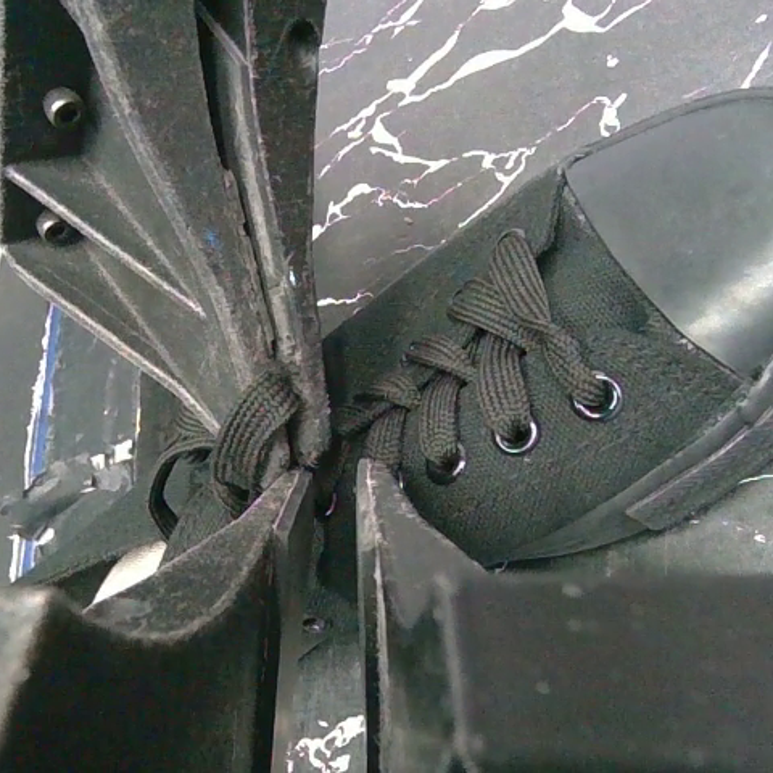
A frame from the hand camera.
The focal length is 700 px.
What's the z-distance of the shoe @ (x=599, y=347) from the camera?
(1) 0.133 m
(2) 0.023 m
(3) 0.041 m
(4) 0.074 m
(1) 0.133 m
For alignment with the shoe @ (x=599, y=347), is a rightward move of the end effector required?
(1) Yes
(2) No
(1) Yes
